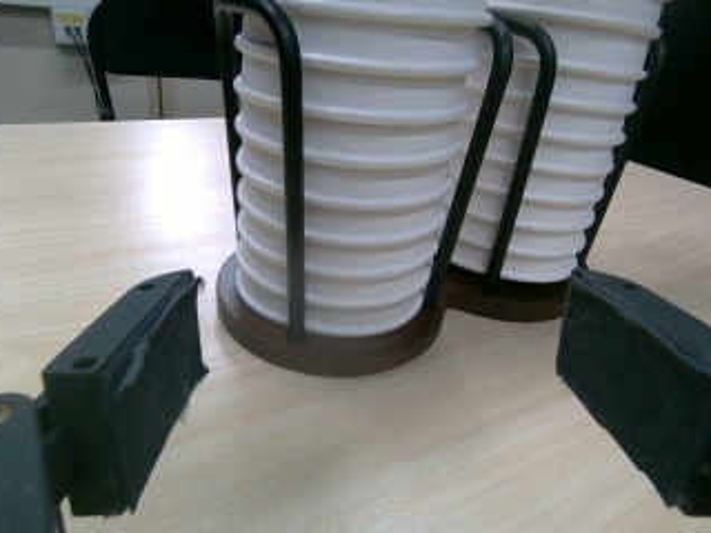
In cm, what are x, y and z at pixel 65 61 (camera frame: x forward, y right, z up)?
(123.8, -77.3, 54.8)

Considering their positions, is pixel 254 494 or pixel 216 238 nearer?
pixel 254 494

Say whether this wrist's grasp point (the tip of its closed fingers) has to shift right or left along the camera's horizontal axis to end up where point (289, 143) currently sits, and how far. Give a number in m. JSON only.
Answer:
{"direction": "left", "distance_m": 0.024}

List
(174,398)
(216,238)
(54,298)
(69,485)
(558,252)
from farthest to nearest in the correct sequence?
(216,238) → (558,252) → (54,298) → (174,398) → (69,485)

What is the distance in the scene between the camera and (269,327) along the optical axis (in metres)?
0.193

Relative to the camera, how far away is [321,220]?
0.168 metres

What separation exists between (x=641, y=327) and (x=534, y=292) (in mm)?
173

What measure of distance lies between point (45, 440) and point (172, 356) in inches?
1.00

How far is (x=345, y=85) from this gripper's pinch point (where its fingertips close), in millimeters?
69

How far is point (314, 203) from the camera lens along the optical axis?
6.42 inches

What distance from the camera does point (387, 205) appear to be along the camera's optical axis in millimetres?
166

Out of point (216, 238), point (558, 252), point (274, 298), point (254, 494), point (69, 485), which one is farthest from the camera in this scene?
point (216, 238)

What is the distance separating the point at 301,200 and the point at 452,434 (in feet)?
0.321

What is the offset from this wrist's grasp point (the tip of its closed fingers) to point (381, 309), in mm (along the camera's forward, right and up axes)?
(80, 6, -10)

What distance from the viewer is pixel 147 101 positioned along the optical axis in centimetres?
143.0

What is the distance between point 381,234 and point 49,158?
313 millimetres

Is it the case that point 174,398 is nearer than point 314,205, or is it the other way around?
point 174,398

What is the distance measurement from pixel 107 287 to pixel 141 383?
17.3 centimetres

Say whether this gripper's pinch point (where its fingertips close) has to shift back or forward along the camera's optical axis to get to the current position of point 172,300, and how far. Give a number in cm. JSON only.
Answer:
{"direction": "back", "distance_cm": 2.8}

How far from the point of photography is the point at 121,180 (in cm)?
33.6

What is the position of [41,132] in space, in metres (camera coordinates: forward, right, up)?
(0.408, -0.277, 0.119)

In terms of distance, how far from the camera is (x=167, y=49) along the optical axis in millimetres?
908

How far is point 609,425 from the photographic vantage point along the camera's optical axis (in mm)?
85

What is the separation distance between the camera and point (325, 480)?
0.492ft

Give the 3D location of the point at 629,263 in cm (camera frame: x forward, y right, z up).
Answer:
(32.1, 17.7, 0.2)

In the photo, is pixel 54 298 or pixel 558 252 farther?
pixel 558 252
